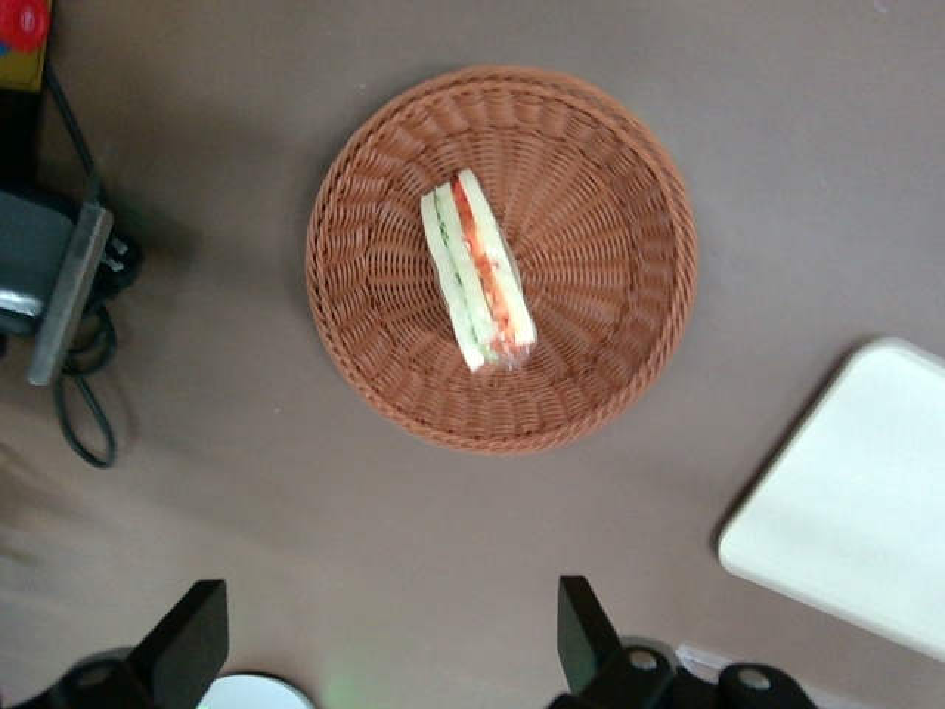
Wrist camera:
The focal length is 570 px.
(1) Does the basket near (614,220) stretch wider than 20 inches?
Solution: nope
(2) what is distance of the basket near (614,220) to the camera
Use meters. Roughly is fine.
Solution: ~0.46 meters
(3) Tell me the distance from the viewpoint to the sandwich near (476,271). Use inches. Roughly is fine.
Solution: ~16 inches
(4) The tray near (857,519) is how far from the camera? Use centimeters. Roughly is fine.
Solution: ~56 centimeters
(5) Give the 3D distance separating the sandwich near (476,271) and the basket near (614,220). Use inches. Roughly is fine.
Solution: ~5 inches
